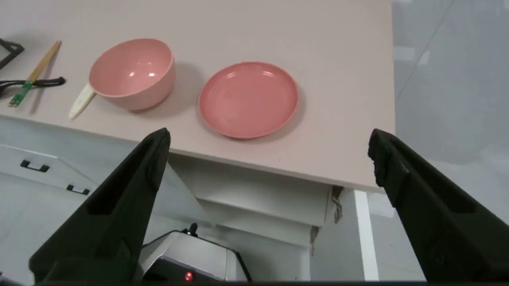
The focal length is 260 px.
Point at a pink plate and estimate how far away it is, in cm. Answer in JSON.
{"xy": [248, 102], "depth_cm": 46.1}
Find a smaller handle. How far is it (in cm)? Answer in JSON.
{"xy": [25, 163], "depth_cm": 89.1}
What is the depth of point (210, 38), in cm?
56.8
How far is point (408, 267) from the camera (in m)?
0.935
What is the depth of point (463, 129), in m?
1.014
